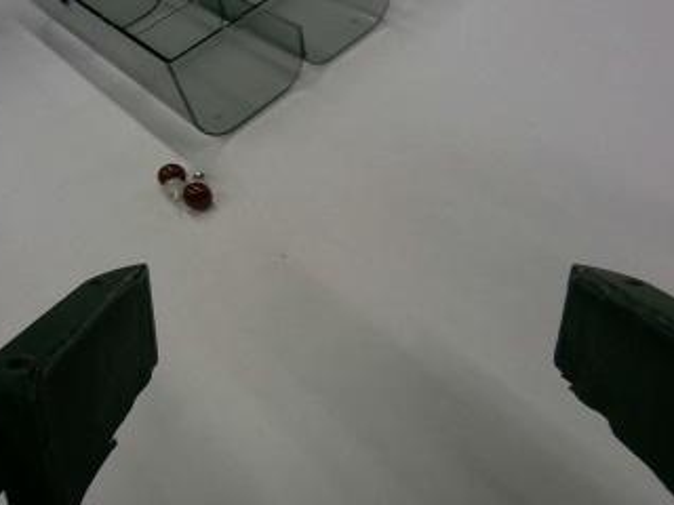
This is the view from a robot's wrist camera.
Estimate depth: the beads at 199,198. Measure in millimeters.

173 millimeters.

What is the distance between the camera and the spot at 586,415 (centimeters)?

12.6 centimeters.

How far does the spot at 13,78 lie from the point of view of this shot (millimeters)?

239 millimeters.

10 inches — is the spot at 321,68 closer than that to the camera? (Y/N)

Y.

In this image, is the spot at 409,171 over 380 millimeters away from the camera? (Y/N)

N.

